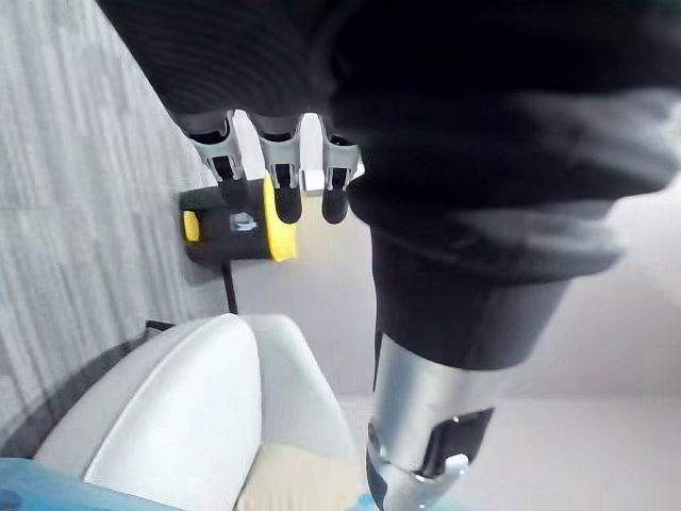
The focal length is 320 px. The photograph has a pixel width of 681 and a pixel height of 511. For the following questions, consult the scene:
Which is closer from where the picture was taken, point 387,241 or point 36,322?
point 387,241

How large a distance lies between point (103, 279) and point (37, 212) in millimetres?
229

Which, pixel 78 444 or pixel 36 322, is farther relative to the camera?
pixel 36 322

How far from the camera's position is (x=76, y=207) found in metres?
0.81

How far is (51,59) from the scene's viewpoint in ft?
2.46

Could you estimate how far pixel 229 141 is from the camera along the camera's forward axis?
0.12 metres

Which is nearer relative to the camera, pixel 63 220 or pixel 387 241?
pixel 387 241

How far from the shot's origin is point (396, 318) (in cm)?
6.4

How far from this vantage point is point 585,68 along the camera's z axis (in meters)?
0.04

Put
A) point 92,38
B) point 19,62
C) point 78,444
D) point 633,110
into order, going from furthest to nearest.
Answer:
point 92,38, point 19,62, point 78,444, point 633,110

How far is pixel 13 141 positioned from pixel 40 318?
38.5 cm

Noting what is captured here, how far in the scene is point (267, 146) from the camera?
13.1cm

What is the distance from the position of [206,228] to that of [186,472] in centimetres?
95.1

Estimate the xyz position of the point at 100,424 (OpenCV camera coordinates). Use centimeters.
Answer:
(-43.6, 28.0, 56.0)

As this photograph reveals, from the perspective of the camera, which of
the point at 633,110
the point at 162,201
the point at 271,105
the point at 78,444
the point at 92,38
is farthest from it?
the point at 162,201

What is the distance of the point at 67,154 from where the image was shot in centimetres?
78.7

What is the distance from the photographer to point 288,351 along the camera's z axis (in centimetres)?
103.8

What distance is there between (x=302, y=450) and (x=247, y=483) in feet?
0.63

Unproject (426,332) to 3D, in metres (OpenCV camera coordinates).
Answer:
(0.015, 0.013, 0.061)

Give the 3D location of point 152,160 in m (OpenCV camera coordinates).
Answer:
(-0.663, -0.355, 1.087)

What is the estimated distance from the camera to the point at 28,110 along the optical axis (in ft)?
2.28

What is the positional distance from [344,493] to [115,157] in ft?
3.74

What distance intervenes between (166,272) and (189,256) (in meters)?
0.15
